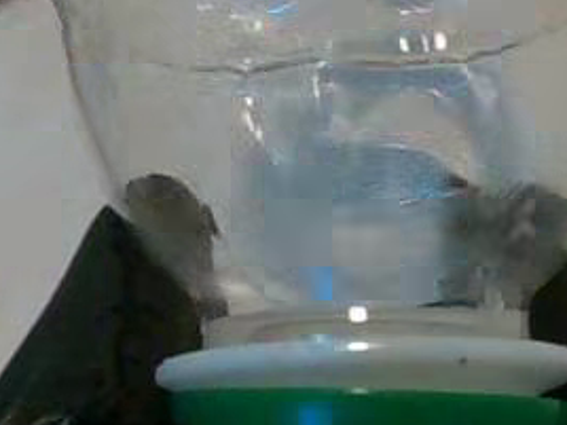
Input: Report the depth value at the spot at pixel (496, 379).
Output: 66mm
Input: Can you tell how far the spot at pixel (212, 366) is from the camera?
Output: 67mm
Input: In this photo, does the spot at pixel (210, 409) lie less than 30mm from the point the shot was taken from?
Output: No
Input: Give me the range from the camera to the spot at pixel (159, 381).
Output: 70mm
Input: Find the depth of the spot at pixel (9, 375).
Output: 68mm
